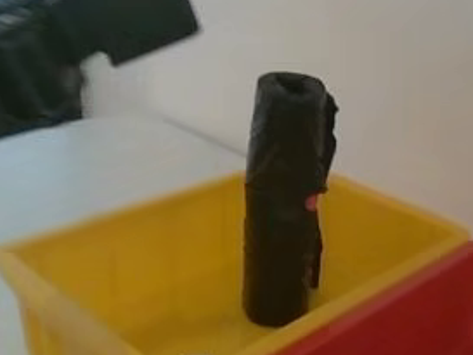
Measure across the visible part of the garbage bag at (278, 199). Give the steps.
True span ≈ 4.4 cm
Endpoints: (245, 195), (318, 204)
Span in the image = √((318 − 245)² + (204 − 195)²) = 74 px
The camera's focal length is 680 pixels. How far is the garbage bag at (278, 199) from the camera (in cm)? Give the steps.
Depth = focal length × true span / span in the image = 680 × 4.4 / 74 = 40.4 cm
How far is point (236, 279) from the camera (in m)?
0.495
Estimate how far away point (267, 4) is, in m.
0.635
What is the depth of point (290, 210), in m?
0.407
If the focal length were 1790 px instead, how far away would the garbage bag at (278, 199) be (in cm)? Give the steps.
Depth = focal length × true span / span in the image = 1790 × 4.4 / 74 = 106.4 cm
